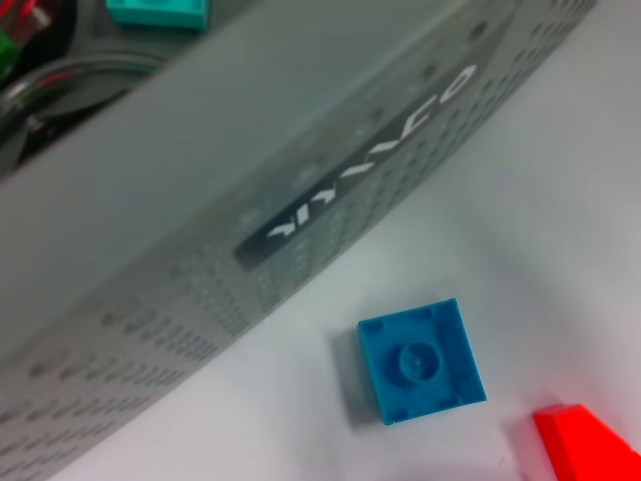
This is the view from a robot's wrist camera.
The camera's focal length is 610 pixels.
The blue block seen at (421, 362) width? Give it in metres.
0.031 m
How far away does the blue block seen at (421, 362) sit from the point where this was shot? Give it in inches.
7.3 in
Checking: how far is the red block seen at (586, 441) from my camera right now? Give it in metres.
0.177 m
